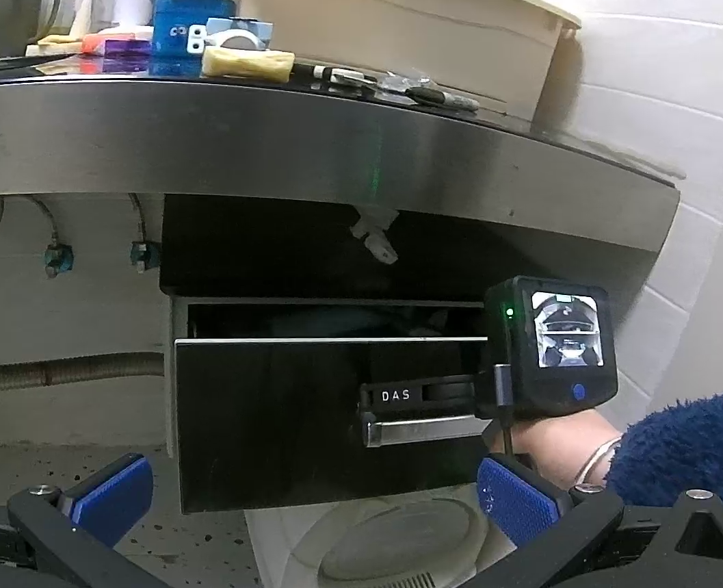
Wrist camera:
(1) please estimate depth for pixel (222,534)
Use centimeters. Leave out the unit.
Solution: 82.9
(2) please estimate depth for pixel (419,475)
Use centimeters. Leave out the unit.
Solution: 44.8
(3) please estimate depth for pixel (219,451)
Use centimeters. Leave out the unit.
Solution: 36.9
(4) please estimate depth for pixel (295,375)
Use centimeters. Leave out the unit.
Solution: 37.2
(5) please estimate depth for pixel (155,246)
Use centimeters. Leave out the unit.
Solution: 82.4
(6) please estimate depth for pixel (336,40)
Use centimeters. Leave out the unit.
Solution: 49.2
